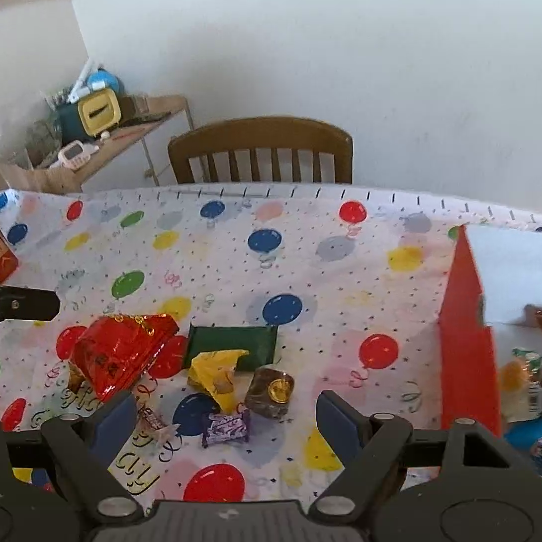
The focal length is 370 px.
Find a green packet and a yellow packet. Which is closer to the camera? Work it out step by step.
Green packet: pixel (259, 341), depth ≈ 33.0 cm
Yellow packet: pixel (212, 368), depth ≈ 27.9 cm
Depths: 27.9 < 33.0
Answer: yellow packet
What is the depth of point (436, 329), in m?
0.306
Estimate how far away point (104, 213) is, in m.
0.616
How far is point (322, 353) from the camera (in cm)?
31.8
